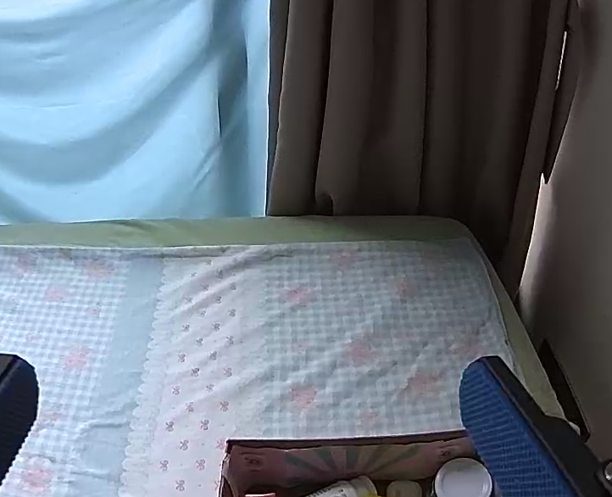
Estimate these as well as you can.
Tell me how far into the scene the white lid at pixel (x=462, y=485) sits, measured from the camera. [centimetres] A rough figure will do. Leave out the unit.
51
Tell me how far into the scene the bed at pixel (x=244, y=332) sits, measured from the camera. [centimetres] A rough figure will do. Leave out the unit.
76
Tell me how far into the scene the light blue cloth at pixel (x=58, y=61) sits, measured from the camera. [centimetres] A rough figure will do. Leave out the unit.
98
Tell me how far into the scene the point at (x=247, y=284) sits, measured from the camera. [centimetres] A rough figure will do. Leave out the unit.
84
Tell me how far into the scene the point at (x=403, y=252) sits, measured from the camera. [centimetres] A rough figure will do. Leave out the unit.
90
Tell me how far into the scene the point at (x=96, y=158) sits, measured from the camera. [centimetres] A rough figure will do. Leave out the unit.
112
